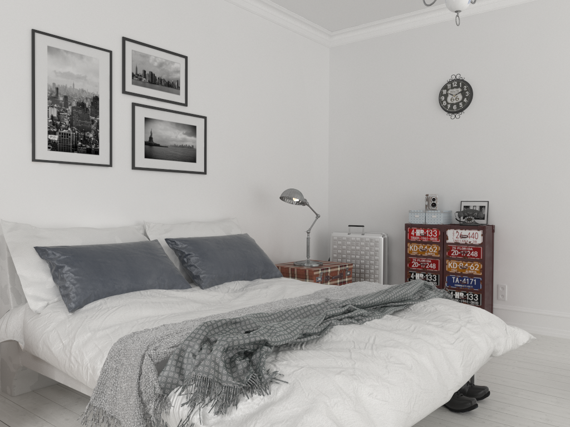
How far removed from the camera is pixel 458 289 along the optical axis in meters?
4.44

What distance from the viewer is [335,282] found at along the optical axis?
176 inches

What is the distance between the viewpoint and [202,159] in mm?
4122

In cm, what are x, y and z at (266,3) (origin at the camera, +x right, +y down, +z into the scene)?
(-17, -198, 464)

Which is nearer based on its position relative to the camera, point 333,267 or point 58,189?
point 58,189

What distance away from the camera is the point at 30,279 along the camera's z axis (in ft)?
8.74

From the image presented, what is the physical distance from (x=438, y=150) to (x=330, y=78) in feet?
5.11

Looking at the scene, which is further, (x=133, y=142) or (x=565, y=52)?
(x=565, y=52)

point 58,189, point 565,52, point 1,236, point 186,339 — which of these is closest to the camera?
point 186,339

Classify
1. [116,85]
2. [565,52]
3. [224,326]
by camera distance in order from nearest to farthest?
[224,326], [116,85], [565,52]

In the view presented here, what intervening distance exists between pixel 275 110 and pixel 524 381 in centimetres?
316

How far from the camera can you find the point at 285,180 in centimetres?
502

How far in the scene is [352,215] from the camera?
544 cm

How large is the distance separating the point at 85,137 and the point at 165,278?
3.72 feet

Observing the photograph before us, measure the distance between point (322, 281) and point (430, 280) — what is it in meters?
1.07

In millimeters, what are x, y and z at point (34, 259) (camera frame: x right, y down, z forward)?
(-1387, 257, 2731)

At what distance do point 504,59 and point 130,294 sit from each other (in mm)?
3777

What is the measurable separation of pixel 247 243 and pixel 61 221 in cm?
132

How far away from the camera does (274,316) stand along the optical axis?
2300mm

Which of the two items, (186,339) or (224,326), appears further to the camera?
(224,326)

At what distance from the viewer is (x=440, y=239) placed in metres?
4.54

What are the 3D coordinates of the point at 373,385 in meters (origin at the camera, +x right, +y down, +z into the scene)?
(0.31, 0.61, 1.75)

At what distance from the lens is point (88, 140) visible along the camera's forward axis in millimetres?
3324
